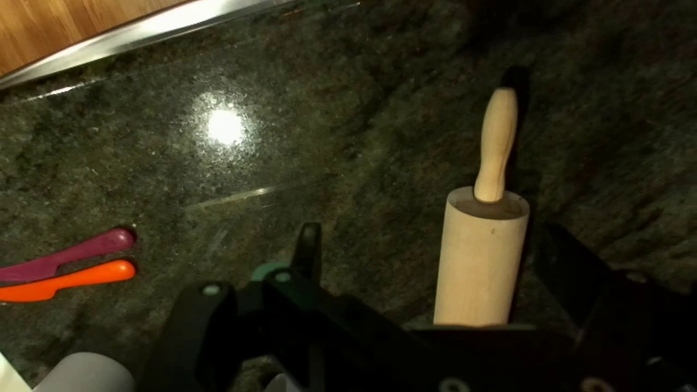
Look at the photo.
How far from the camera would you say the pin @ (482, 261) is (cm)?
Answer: 30.8 centimeters.
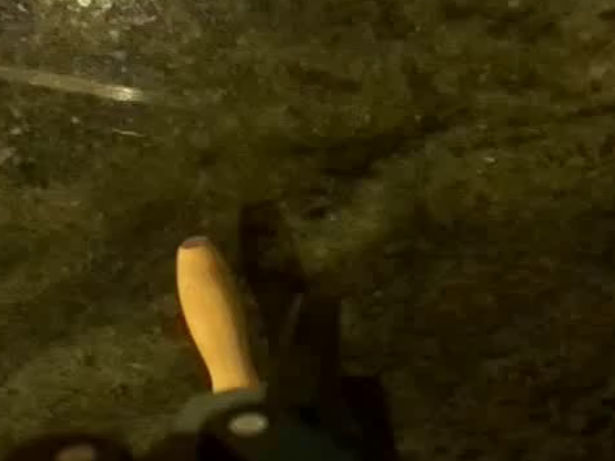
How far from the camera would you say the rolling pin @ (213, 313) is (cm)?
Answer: 38.1 centimeters.
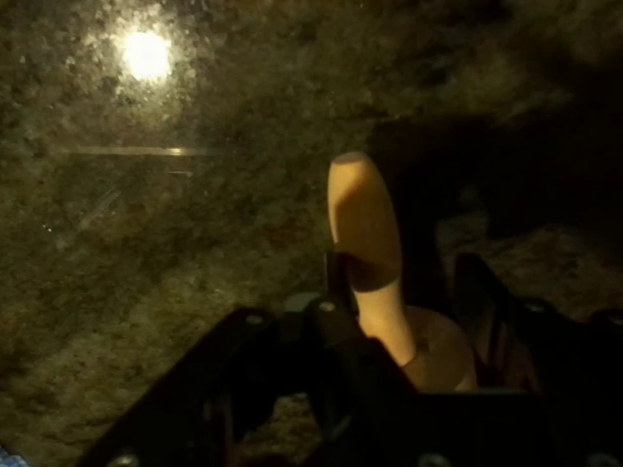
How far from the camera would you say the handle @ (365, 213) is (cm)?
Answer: 15.7 centimeters.
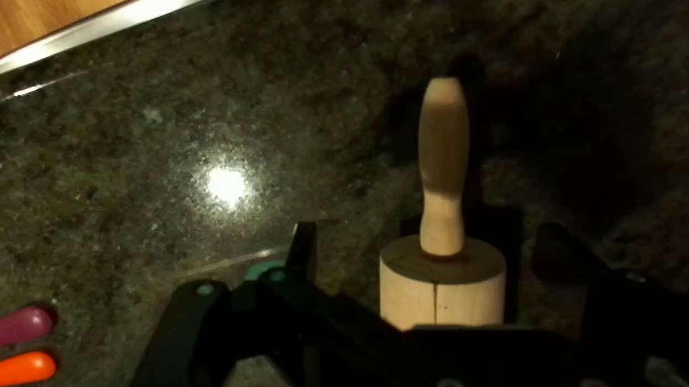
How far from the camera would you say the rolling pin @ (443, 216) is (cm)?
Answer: 19.8 centimeters.
